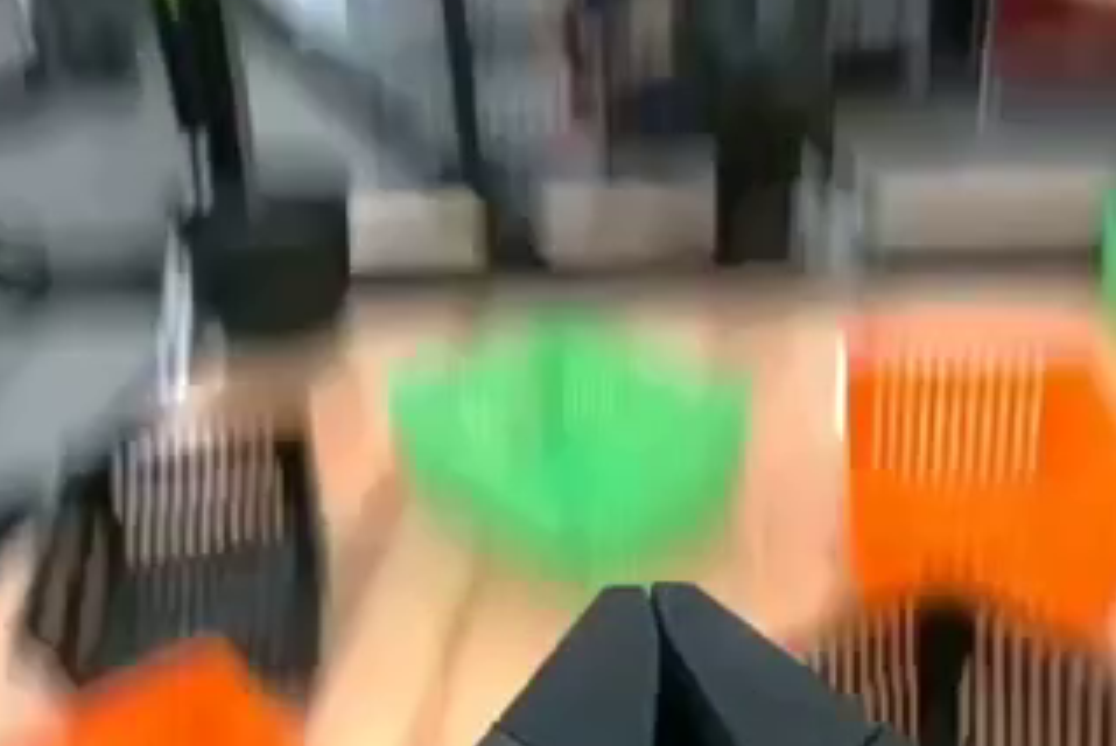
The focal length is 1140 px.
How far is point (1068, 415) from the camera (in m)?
0.500
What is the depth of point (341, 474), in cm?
57.4
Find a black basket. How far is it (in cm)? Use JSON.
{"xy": [183, 555], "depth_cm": 51.5}
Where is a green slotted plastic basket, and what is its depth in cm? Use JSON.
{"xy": [571, 439], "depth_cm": 58.1}
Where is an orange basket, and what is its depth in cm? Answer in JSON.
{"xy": [998, 485], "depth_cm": 51.8}
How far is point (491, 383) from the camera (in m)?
0.570
